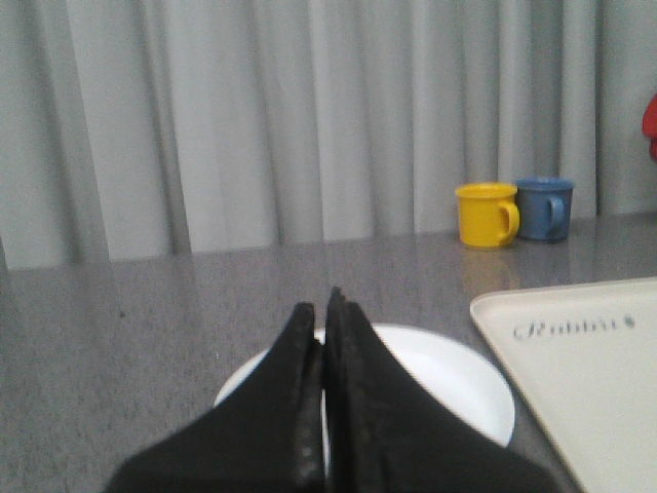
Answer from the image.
Give the 3D distance separating the spot at pixel x=624, y=212 and the spot at pixel x=45, y=90. (in mm) About 853 mm
If I drew a straight line from the spot at pixel x=544, y=278 to the spot at pixel x=102, y=337, how long would it be? (in mm) About 451 mm
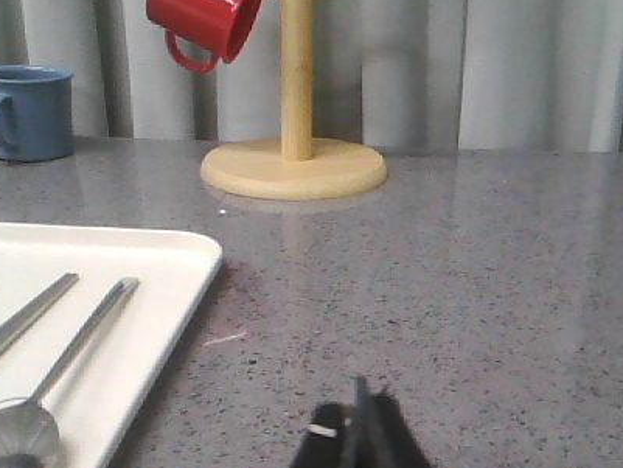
Give the 3D distance separating the spot at pixel x=132, y=280 and the spot at pixel x=370, y=70. (in mm) About 353 mm
If I drew a straight line from the spot at pixel x=104, y=319 to the spot at pixel x=404, y=50, how long would it be? (in mm) About 406 mm
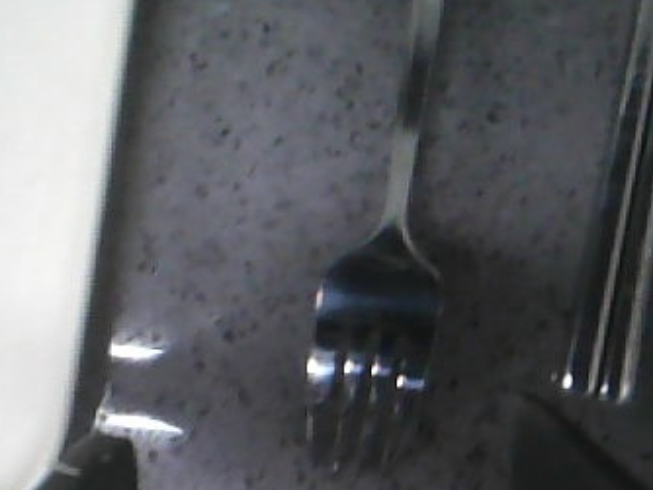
Give the 3D distance separating the spot at pixel x=135, y=248 and the spot at pixel x=313, y=405. (in mm) About 49 mm
If I drew a straight line from the spot at pixel x=165, y=51 to the spot at pixel x=599, y=432, how long would it be? (in mm) About 118 mm
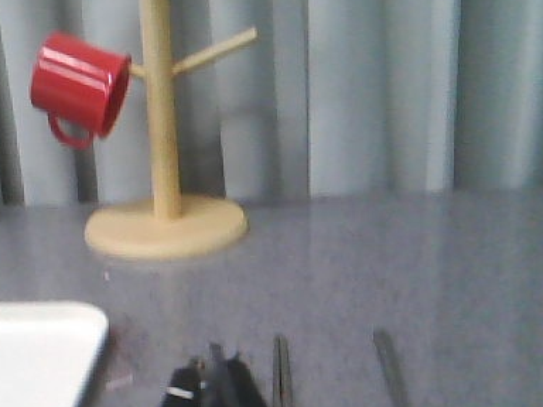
Give the 3D distance separating the spot at pixel x=177, y=192 and the spot at pixel x=351, y=277. (in mm) About 193 mm
If I drew a straight line from the spot at pixel x=37, y=211 to the spot at pixel x=515, y=280, how long would it be? (in mm) About 453 mm
